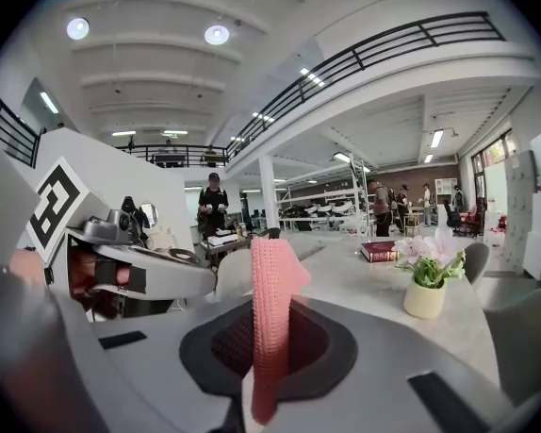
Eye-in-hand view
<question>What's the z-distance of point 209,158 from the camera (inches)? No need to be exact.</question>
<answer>188 in</answer>
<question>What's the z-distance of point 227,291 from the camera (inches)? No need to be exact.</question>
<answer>24 in</answer>
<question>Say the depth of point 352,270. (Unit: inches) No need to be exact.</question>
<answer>20 in</answer>
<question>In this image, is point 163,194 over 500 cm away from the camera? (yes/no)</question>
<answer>No</answer>
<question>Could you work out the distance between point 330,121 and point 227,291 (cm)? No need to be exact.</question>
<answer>273 cm</answer>
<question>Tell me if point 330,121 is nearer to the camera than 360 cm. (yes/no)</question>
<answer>Yes</answer>
